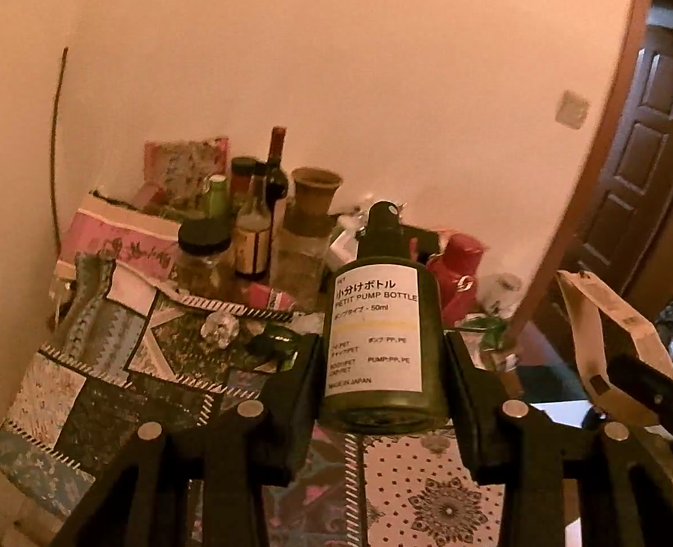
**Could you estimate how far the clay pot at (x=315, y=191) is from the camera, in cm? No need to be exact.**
Roughly 52 centimeters.

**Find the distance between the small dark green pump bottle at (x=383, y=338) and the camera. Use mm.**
The camera is 90 millimeters from the small dark green pump bottle at (x=383, y=338).

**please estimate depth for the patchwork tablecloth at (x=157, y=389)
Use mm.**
Looks like 427 millimeters.

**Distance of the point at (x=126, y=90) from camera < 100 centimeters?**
Yes

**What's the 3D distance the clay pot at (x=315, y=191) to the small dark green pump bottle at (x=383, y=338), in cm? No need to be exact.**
~45 centimeters

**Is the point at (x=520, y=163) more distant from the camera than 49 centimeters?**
Yes

